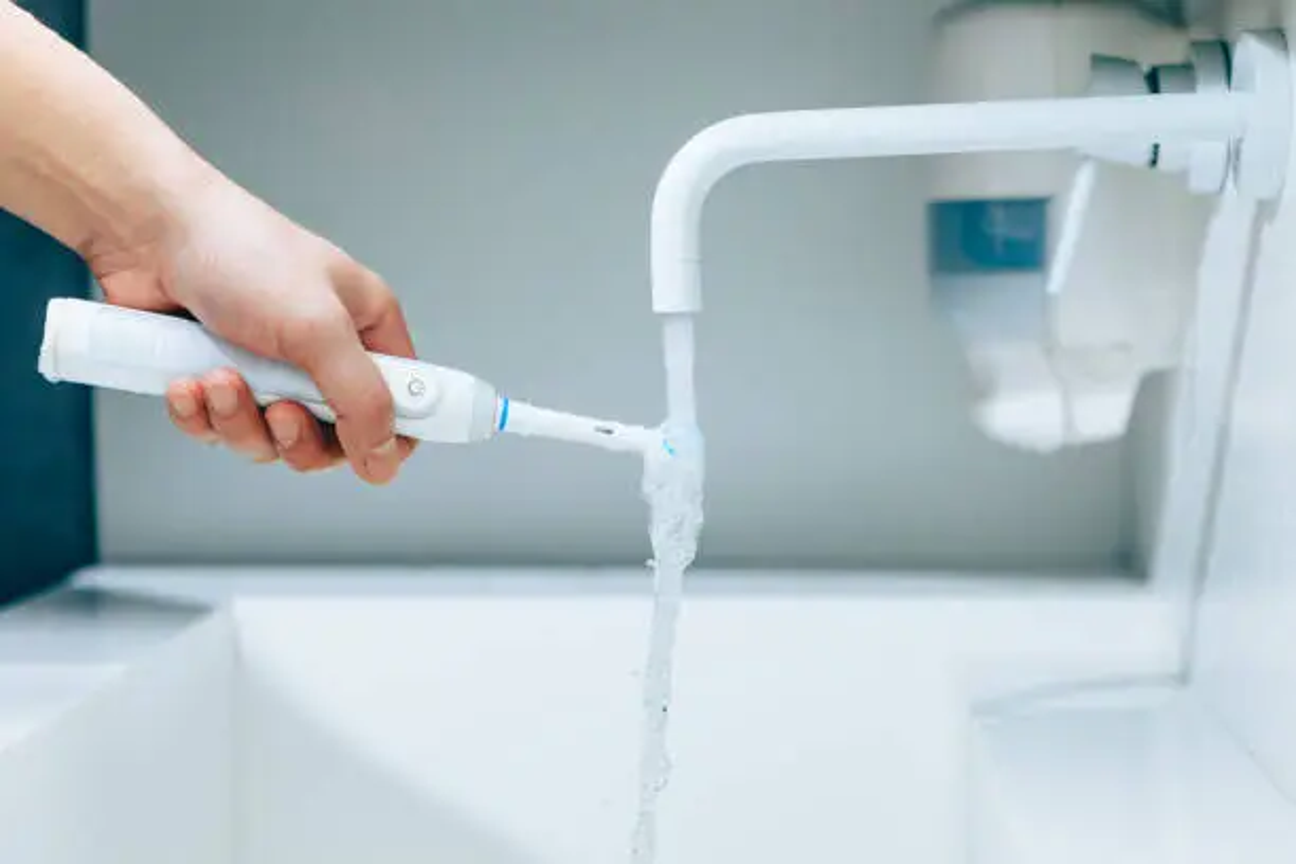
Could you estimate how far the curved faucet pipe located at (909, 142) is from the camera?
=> 85.0 centimetres
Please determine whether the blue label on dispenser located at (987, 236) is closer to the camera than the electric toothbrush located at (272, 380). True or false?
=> False
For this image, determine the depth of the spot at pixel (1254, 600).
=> 87.5 centimetres
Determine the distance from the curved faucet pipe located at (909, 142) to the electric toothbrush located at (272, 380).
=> 25.1 centimetres
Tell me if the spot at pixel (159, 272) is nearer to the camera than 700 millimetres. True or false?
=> False
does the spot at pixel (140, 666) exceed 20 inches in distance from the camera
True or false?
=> True
